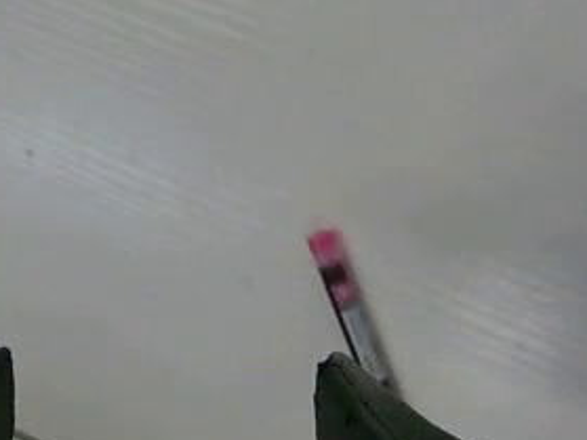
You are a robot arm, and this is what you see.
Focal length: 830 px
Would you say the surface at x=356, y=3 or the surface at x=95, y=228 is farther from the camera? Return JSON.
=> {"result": "surface at x=95, y=228"}
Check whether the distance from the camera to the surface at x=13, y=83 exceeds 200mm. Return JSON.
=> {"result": true}
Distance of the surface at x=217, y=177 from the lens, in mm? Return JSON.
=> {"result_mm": 302}
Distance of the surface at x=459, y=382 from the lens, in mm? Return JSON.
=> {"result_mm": 307}
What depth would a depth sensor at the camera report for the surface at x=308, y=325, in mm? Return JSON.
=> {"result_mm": 314}
